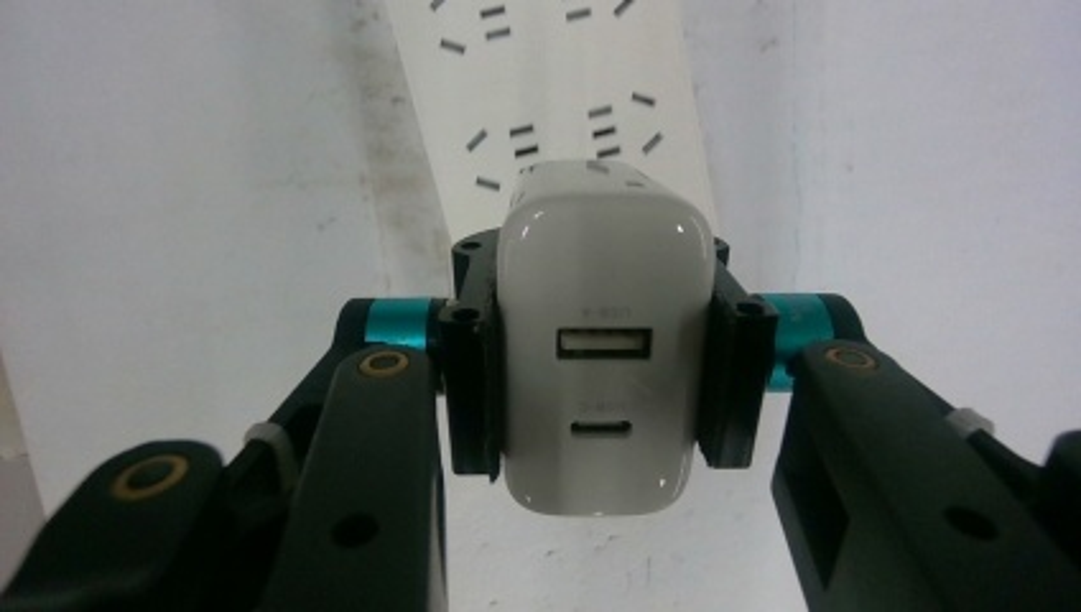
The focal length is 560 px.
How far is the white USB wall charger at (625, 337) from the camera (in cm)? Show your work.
True size ≈ 3.1 cm
Opposite edges: (506, 337), (702, 337)
Apparent size = 702 − 506 = 196 px
Distance from the camera = focal length × true size / apparent size = 560 × 3.1 / 196 = 8.9 cm
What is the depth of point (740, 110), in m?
0.21
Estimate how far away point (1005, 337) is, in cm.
23.2
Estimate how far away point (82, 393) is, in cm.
20.7
